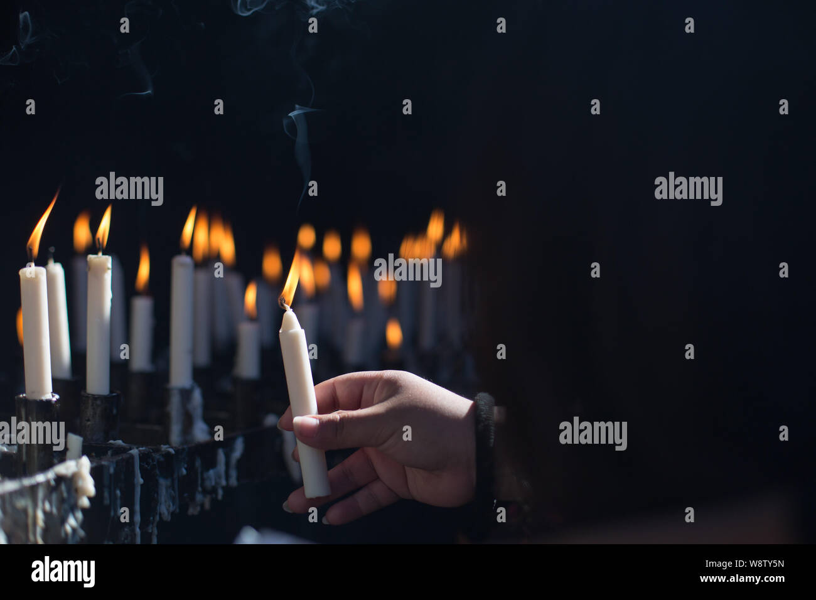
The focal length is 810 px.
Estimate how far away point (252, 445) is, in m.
0.801
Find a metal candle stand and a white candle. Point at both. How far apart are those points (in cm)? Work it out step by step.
Metal candle stand: pixel (32, 415), depth ≈ 64.2 cm
White candle: pixel (302, 402), depth ≈ 67.6 cm
Gap in the image plane ≈ 20.9 cm
Depth gap = 67.6 − 64.2 = 3.4 cm
Distance = √(gap in the image plane² + depth gap²) = √(20.9² + 3.4²) = 21.2 cm
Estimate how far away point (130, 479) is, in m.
0.670
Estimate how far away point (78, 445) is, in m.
0.682
